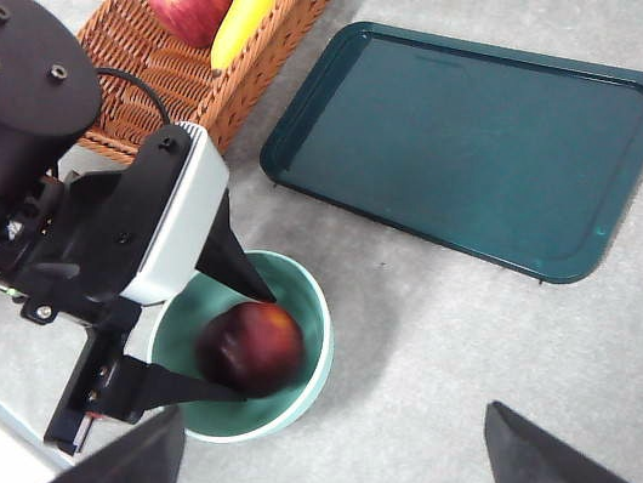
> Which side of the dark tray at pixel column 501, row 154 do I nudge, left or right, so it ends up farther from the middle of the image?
left
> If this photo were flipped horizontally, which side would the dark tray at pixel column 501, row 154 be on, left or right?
left
